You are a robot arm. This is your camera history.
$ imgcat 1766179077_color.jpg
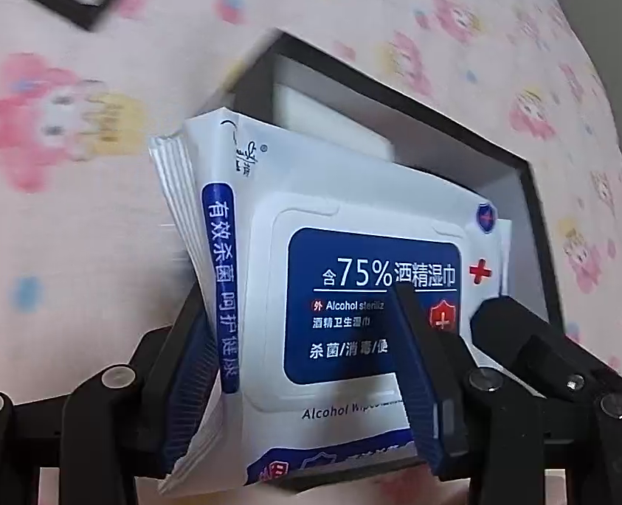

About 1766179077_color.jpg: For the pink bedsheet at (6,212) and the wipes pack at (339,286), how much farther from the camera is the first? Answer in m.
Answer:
0.076 m
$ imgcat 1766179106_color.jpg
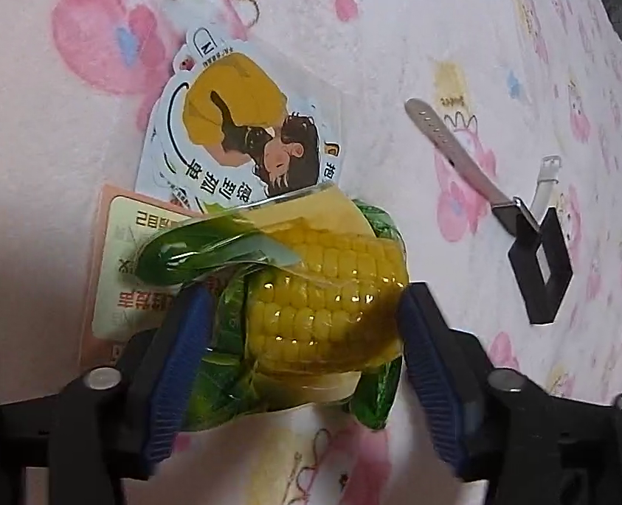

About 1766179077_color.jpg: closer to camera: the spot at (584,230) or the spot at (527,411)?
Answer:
the spot at (527,411)
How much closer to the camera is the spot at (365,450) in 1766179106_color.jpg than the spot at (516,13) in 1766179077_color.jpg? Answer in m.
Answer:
0.435 m
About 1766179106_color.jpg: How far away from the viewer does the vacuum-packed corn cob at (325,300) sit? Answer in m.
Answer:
0.127 m
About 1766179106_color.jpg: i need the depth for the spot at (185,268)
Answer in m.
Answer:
0.119 m
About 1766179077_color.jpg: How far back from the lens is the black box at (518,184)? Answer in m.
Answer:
0.411 m
